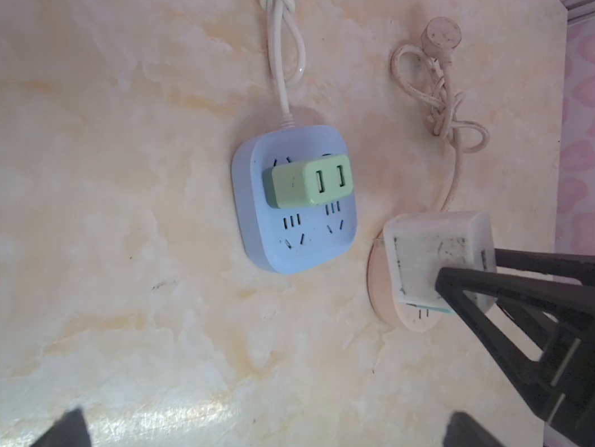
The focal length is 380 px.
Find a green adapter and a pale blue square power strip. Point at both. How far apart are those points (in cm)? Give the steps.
Green adapter: at (312, 182), depth ≈ 22.6 cm
Pale blue square power strip: at (290, 238), depth ≈ 27.3 cm
Gap across the image ≈ 3.5 cm
Depth gap = 27.3 - 22.6 = 4.7 cm
Total distance = √(gap across the image² + depth gap²) = √(3.5² + 4.7²) = 5.9 cm
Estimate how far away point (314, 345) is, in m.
0.33
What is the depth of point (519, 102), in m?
0.55
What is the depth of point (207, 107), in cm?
26.9
